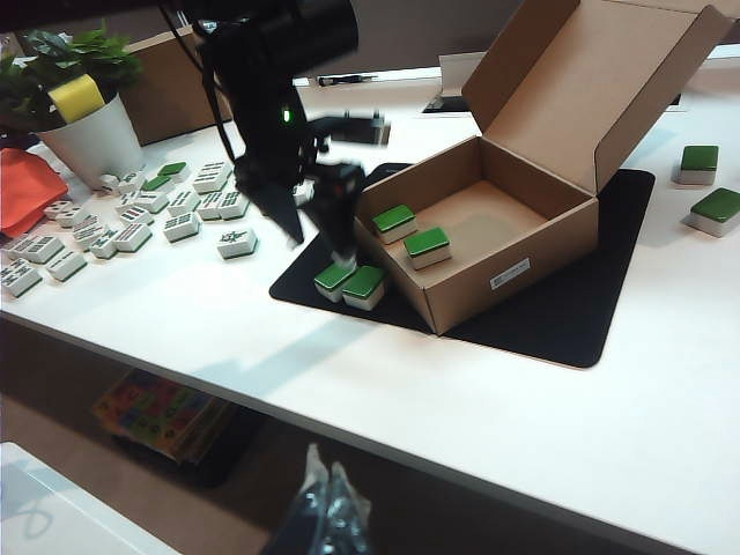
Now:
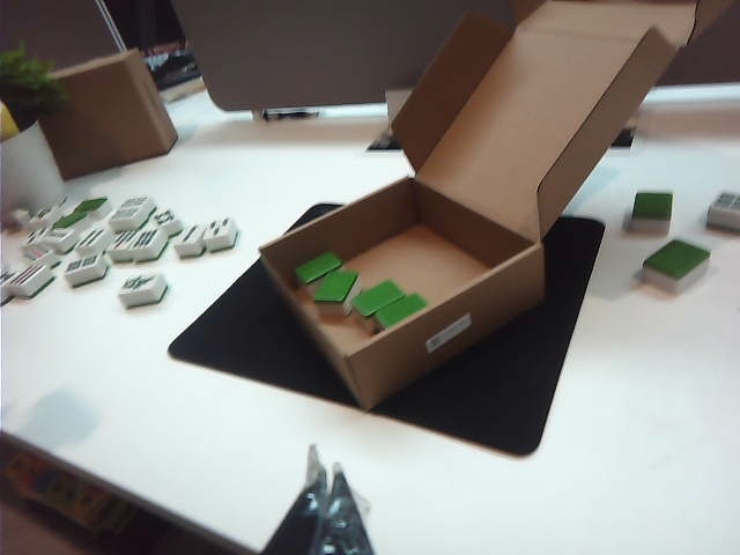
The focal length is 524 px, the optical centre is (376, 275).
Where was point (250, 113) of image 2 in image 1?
[305, 79]
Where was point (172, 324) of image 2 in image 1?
[267, 271]
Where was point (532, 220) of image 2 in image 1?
[589, 176]
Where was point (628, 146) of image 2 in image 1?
[677, 102]
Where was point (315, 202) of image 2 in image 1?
[379, 163]
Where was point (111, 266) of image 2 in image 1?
[202, 223]
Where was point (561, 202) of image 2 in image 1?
[617, 162]
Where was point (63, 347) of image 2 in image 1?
[174, 292]
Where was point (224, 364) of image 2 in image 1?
[319, 303]
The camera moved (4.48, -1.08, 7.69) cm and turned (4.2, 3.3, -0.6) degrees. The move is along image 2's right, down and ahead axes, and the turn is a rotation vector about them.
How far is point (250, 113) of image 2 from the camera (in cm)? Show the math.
In image 1: (305, 79)
Lens distortion: small
With the camera's turn undone = (305, 79) rotated by (-4.2, -3.3, 0.6) degrees = (278, 119)
Parallax in x = 278 − 250 = 28 px
Pixels from centre = 278 − 376 = -98 px
Depth = (focal length × move right − pixels from centre × move ahead) / parallax = (524 × 4.48 − (-98) × 7.69) / 28 = (2347.52 − (-753.62)) / 28 = 3101.14 / 28 = 110.8 cm
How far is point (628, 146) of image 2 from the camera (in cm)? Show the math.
In image 1: (677, 102)
Lens distortion: small
With the camera's turn undone = (677, 102) rotated by (-4.2, -3.3, 0.6) degrees = (634, 151)
Parallax in x = 634 − 628 = 6 px, too small to triangulate
Depth ≈ 64.2 cm
